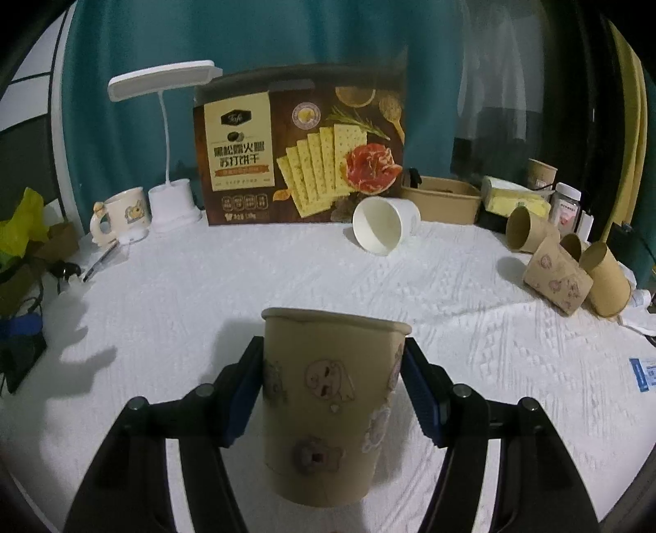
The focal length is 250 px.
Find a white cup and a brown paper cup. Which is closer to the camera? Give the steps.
White cup: pixel (383, 222), depth: about 30.2 cm
Brown paper cup: pixel (331, 367), depth: about 8.1 cm
Depths: 8.1 < 30.2
Closer: brown paper cup
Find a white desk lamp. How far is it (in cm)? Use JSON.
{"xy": [174, 210], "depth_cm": 41.0}
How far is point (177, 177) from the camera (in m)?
0.46
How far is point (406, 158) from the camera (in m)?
0.44
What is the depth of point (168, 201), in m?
0.40
